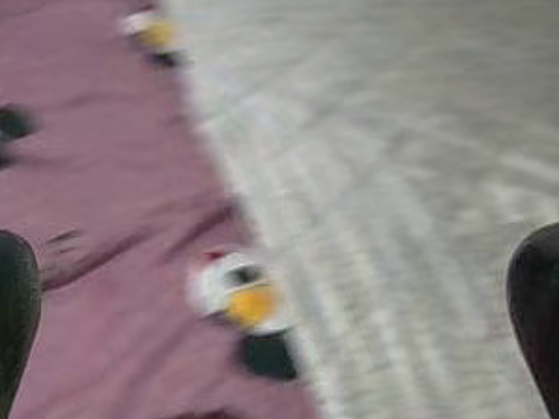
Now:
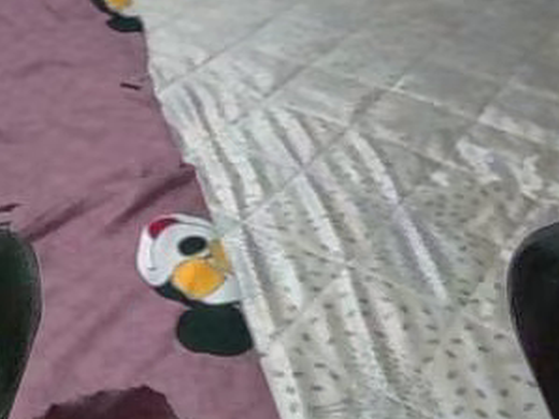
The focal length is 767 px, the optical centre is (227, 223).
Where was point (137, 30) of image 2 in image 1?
[179, 65]
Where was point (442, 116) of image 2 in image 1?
[470, 156]
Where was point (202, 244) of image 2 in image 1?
[251, 274]
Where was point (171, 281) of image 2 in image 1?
[224, 309]
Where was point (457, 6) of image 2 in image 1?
[479, 49]
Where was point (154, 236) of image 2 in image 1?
[207, 266]
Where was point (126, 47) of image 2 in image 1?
[170, 81]
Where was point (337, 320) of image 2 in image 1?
[381, 350]
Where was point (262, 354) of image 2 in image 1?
[311, 381]
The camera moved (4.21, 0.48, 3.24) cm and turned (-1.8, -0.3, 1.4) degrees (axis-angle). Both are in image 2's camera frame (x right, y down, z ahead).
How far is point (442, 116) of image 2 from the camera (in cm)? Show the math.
Same point in image 1: (470, 156)
Lens distortion: small
Corrected for the turn = (470, 156) rotated by (1.8, 0.3, -1.4) degrees = (473, 126)
Parallax in x = 473 - 442 = 31 px
Pixels from centre = 473 - 227 = 246 px
Depth = (focal length * move right - pixels from centre * move ahead) / parallax = (767 * 4.21 - 246 * 3.24) / 31 = (3229.07 - 797.04) / 31 = 2432.03 / 31 = 78.5 cm
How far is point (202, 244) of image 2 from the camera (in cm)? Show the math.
Same point in image 1: (251, 274)
Lens distortion: small
Corrected for the turn = (251, 274) rotated by (1.8, 0.3, -1.4) degrees = (256, 249)
Parallax in x = 256 - 202 = 54 px
Pixels from centre = 256 - 227 = 29 px
Depth = (focal length * move right - pixels from centre * move ahead) / parallax = (767 * 4.21 - 29 * 3.24) / 54 = (3229.07 - 93.96) / 54 = 3135.11 / 54 = 58.1 cm
